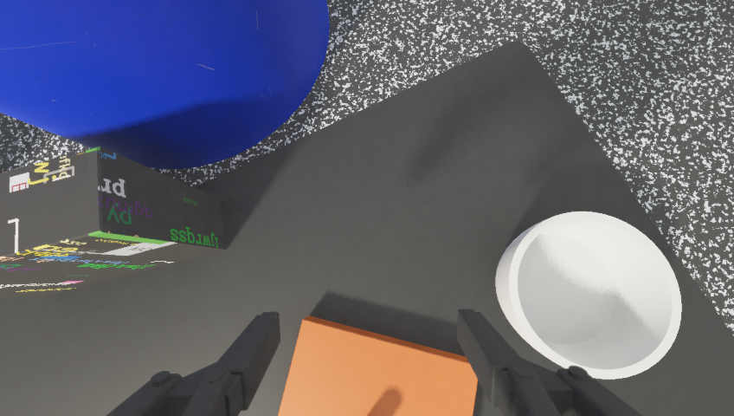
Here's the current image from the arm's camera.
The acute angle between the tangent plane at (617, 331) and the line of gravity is 11°.
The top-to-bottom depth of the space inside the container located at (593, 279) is 3.4cm.
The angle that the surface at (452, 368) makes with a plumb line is 90°.
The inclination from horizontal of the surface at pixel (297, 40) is 89°.
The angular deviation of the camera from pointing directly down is 13°.
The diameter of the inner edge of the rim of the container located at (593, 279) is 7.7cm.
